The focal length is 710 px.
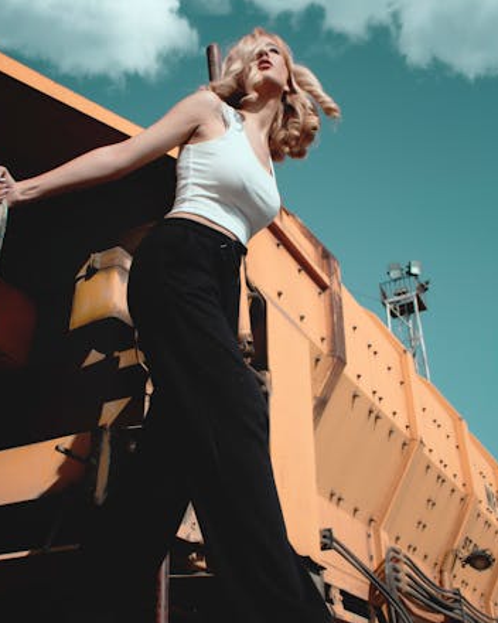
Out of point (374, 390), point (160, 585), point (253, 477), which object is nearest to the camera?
point (253, 477)

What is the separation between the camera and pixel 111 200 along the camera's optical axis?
7.56ft

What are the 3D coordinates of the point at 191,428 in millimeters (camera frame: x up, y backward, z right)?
(-215, -1290, -105)

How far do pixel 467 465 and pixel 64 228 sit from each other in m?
4.61

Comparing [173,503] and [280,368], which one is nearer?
[173,503]

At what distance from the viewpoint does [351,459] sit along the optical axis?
13.3 ft

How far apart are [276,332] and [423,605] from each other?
8.32ft

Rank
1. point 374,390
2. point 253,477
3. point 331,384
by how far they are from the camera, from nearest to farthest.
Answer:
point 253,477, point 331,384, point 374,390

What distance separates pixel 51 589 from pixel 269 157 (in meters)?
1.14

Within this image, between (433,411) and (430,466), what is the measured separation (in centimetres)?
73

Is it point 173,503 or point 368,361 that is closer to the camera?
point 173,503

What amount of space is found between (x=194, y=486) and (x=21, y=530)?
96 cm

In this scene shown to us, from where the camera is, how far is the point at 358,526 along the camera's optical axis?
4099 millimetres

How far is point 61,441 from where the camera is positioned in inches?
73.2

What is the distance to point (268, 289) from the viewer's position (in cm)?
292

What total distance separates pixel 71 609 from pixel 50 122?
1268 millimetres

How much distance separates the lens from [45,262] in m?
2.43

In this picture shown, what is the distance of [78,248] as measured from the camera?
7.85ft

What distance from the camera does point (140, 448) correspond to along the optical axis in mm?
1475

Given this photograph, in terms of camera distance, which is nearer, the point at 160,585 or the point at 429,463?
the point at 160,585

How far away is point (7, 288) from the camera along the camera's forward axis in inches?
90.1

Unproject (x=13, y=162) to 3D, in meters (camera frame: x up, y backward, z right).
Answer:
(0.44, -2.09, -0.70)

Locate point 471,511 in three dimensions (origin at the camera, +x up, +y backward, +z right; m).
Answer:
(-1.60, -5.67, 1.78)
